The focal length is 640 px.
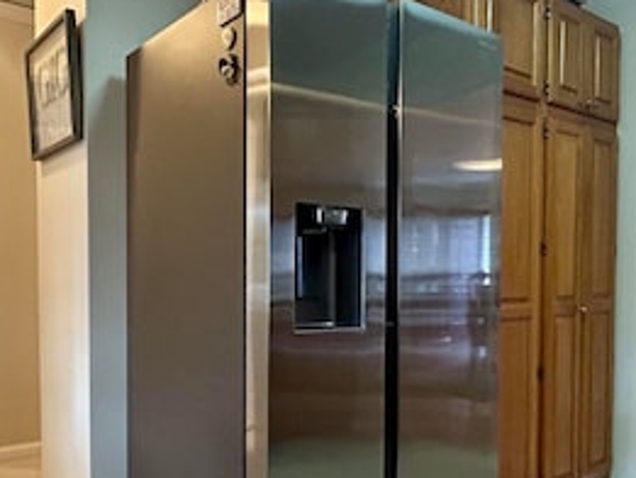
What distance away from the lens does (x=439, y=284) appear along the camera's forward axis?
6.44 ft

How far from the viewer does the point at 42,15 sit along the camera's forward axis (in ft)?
9.07

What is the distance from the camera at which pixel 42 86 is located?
269 cm

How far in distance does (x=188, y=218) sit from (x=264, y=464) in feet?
2.49

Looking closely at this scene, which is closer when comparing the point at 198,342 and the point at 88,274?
the point at 198,342

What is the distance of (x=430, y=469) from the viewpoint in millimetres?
1905

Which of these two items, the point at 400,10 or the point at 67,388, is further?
the point at 67,388

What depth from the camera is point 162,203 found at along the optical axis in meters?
2.06

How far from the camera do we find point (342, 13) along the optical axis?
1741 millimetres

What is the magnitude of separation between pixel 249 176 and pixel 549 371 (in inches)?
64.1

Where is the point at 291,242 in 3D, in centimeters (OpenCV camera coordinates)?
(-7, 2, 162)

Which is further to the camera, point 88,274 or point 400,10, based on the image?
point 88,274

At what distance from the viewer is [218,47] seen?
69.9 inches

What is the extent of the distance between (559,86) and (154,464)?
2.14m

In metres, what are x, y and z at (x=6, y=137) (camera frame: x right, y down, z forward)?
(-1.72, -0.53, 3.53)

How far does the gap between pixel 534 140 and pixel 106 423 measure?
6.44 feet

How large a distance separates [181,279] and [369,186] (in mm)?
638

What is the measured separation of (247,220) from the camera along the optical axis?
1.64m

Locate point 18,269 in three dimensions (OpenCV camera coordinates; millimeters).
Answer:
(-1690, 188, 3551)

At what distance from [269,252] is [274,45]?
19.8 inches

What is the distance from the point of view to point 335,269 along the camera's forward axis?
182 centimetres
